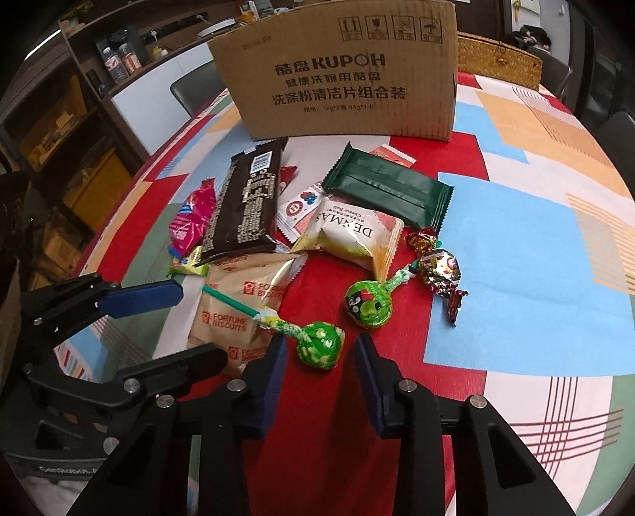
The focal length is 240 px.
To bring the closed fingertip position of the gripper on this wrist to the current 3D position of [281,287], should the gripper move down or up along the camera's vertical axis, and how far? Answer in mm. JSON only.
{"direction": "up", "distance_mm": 29}

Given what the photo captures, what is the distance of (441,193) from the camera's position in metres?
0.157

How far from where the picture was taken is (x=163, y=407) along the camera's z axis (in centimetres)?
6.0

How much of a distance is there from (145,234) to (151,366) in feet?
0.766

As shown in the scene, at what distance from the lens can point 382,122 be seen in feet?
0.665

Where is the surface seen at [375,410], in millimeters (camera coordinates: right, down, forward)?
(18, 46, 72)

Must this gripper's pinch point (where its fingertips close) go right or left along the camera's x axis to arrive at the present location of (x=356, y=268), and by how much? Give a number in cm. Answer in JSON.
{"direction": "right", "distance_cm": 2.1}

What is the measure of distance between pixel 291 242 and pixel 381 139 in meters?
0.147

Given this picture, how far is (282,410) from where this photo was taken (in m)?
0.121

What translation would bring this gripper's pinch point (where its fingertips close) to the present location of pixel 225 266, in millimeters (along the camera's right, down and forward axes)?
(-58, -40, 9)

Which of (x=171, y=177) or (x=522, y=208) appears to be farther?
(x=171, y=177)

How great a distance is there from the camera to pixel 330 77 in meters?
0.170

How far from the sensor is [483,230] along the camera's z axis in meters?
0.145

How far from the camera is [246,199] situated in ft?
0.531

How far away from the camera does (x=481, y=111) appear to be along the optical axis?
0.222 metres

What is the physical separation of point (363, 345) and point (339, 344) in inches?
0.59

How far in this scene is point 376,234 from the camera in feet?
0.454

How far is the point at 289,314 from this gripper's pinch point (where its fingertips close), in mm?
30

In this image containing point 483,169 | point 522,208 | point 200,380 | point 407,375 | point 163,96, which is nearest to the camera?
point 200,380

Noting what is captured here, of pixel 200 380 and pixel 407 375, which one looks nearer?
pixel 200 380

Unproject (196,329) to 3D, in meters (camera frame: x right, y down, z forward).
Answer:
(-0.073, 0.033, 0.128)

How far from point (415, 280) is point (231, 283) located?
0.106 metres

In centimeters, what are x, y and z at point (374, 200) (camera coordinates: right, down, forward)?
(3.7, -5.0, 15.9)

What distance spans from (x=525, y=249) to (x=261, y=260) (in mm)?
181

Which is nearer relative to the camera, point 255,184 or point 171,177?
point 255,184

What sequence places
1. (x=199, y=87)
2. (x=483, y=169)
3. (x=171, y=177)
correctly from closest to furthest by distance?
(x=483, y=169), (x=171, y=177), (x=199, y=87)

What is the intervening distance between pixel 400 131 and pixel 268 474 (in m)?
0.298
